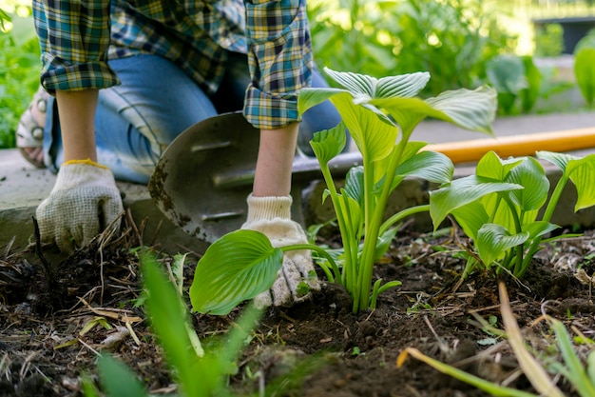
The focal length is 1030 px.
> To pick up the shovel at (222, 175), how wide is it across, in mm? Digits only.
189
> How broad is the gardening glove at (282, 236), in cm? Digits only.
9.5
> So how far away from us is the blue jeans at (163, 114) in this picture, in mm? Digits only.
1826
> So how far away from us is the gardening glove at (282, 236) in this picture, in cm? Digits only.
147.9
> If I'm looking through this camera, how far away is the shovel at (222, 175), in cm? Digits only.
172.7
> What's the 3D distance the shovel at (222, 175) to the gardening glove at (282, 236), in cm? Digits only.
28.5
